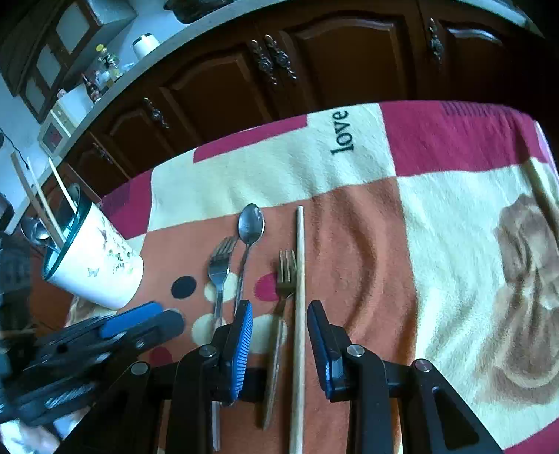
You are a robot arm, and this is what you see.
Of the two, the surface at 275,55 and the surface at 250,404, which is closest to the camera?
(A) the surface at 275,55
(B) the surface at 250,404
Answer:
(B) the surface at 250,404
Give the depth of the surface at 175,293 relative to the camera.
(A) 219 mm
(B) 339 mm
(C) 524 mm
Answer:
(A) 219 mm
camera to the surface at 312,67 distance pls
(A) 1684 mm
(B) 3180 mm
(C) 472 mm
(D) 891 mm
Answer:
(C) 472 mm
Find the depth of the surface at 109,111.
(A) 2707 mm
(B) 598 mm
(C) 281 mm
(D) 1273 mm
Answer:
(B) 598 mm
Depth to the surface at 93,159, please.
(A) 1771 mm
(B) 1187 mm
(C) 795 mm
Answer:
(C) 795 mm
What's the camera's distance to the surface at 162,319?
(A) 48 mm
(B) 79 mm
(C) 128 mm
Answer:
(C) 128 mm
